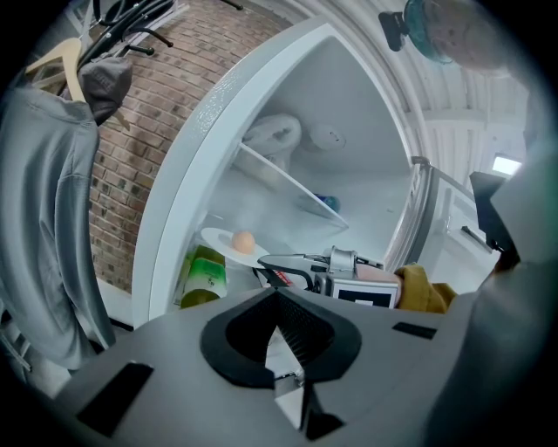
Input: Which is closer: the egg at pixel 244,242, the surface at 277,204?
Output: the egg at pixel 244,242
Input: Of the plate at pixel 218,240 and the surface at 161,244, which one is farther from the camera?
Output: the plate at pixel 218,240
Input: Which lies at the greater depth: the surface at 253,189 or the surface at 353,281?
Output: the surface at 253,189
